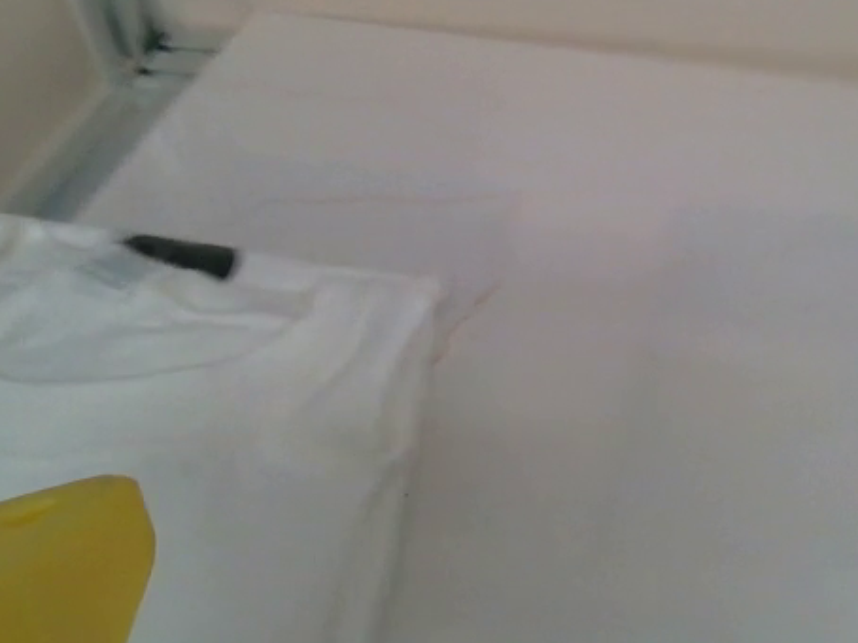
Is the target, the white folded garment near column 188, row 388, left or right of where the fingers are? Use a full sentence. From the hand's current position, the white folded garment near column 188, row 388 is to the left.
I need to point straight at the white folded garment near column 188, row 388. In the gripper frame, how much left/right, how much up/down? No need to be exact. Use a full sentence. To center the white folded garment near column 188, row 388 on the tool axis, the gripper moves 4 inches left and 3 inches down.
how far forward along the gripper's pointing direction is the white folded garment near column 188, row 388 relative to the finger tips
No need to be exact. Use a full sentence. In the gripper's forward direction, the gap from the tips to the white folded garment near column 188, row 388 measures 5 inches.
